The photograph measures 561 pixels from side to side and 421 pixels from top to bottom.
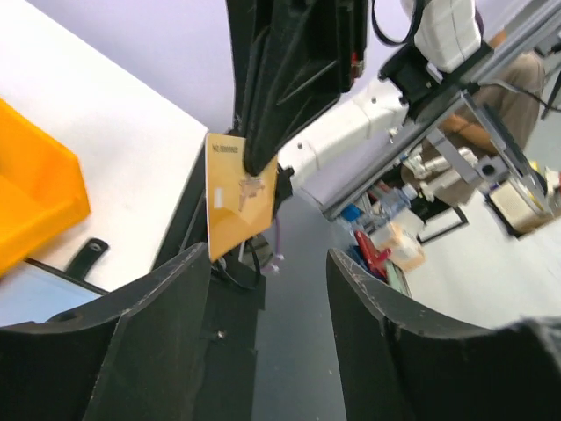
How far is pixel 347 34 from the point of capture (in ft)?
0.597

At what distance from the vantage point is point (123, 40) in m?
0.663

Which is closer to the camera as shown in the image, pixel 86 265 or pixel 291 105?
pixel 291 105

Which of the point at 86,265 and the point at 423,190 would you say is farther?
the point at 423,190

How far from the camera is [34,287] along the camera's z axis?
0.306 m

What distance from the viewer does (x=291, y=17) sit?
160mm

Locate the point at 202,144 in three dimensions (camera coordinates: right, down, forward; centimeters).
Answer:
(-15.2, -12.9, 67.6)

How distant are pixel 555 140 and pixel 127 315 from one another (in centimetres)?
316.0

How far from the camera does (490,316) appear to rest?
7.101 ft

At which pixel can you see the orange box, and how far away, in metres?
(34, 188), 0.356 metres

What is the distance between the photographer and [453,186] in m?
1.460

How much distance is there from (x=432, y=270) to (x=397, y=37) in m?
2.294

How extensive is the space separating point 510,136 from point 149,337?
0.608 meters

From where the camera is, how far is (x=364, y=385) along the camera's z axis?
8.2 cm

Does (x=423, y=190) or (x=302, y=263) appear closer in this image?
(x=302, y=263)

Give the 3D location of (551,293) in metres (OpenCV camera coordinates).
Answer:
(1.596, 0.491, 2.012)

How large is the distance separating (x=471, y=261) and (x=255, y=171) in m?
2.666

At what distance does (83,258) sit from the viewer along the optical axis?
353 millimetres
